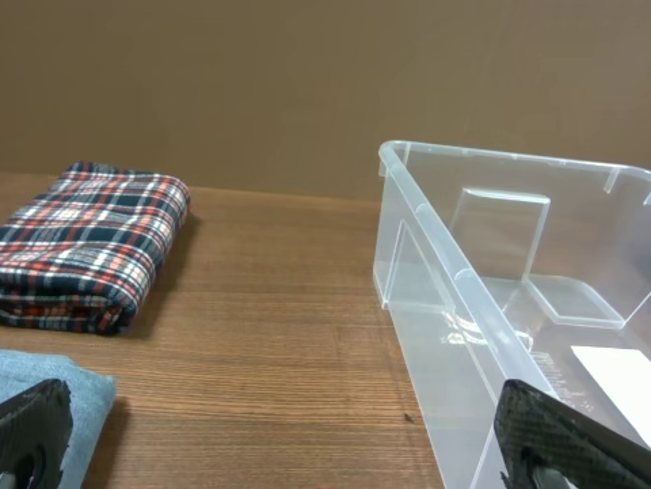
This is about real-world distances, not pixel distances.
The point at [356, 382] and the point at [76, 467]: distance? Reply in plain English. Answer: The 3D distance between the point at [356, 382] and the point at [76, 467] comes to 19 cm.
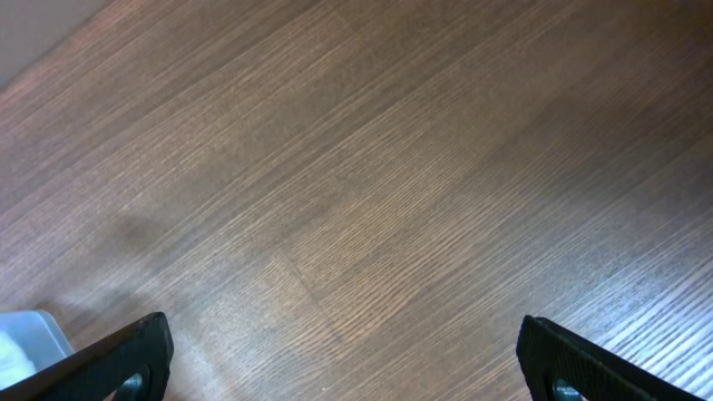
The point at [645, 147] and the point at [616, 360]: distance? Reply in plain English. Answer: The 3D distance between the point at [645, 147] and the point at [616, 360] comes to 31 cm.
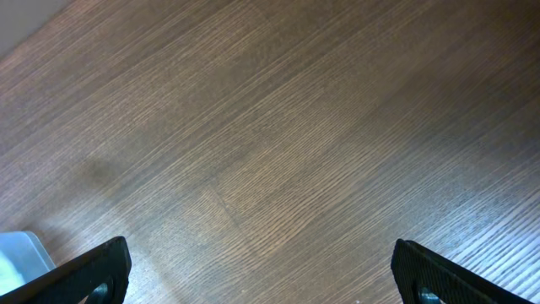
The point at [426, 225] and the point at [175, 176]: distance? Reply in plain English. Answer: The 3D distance between the point at [426, 225] and the point at [175, 176] comes to 28 cm.
